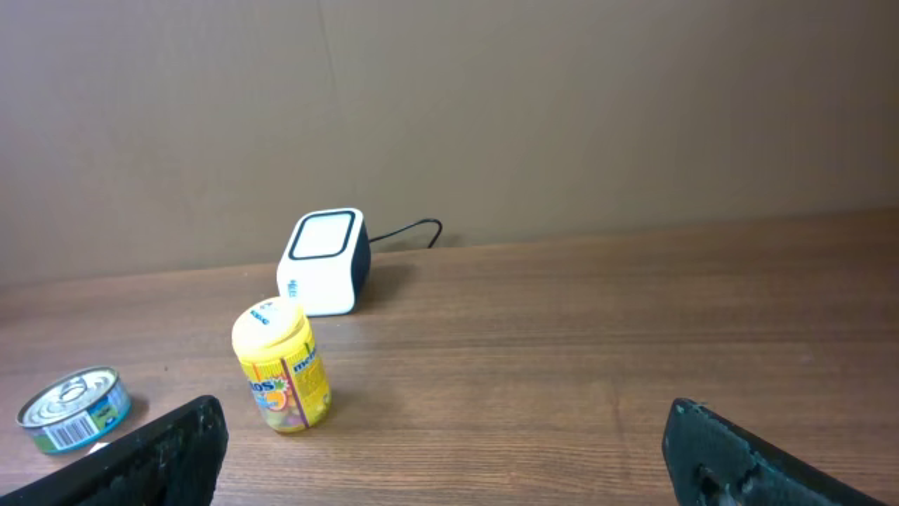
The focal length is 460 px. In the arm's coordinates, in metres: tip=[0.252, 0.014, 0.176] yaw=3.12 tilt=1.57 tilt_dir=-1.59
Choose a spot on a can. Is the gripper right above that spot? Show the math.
Can: at (79, 408)
Spot straight below the gripper: below the picture
Gap right in the picture: about -0.333 m
Gap up in the picture: about 0.214 m
Picture right, in the arm's axes = (cos(yaw), sin(yaw)) = (cos(3.12), sin(3.12)) = (-1.000, 0.022)
Picture up, in the arm's axes = (-sin(yaw), cos(yaw)) = (-0.022, -1.000)
Move = gap right * picture right + gap up * picture up = -0.333 * (-1.000, 0.022) + 0.214 * (-0.022, -1.000) = (0.328, -0.221) m
Target = tip + move = (0.252, 0.014) + (0.328, -0.221) = (0.580, -0.207) m
Length of the move = sqrt(0.328^2 + (-0.221)^2) = 0.396 m
Lined up (within 0.02 m)? 0.396 >= 0.02, so no
